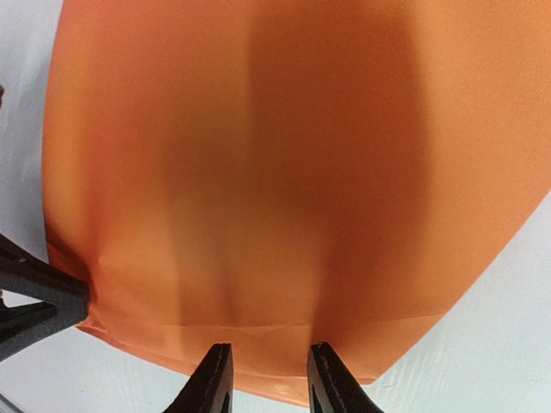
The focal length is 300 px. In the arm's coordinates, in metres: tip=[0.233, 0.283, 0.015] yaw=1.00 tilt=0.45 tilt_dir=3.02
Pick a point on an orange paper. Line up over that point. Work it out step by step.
Orange paper: at (278, 176)
Spot straight below the gripper: (285, 328)
Error right in the picture ≈ -0.003 m
Error up in the picture ≈ 0.061 m
Picture right, in the arm's axes = (cos(yaw), sin(yaw)) = (cos(1.00), sin(1.00)) = (0.540, 0.841)
Picture up, in the arm's axes = (-sin(yaw), cos(yaw)) = (-0.841, 0.540)
Move = error right × picture right + error up × picture up = -0.003 × (0.540, 0.841) + 0.061 × (-0.841, 0.540) = (-0.053, 0.030) m
New position = tip + move = (0.233, 0.283) + (-0.053, 0.030) = (0.180, 0.313) m
Length of the move = √((-0.053)² + 0.030²) = 0.061 m
Lined up already (within 0.02 m)? 0.061 ≥ 0.02, so no
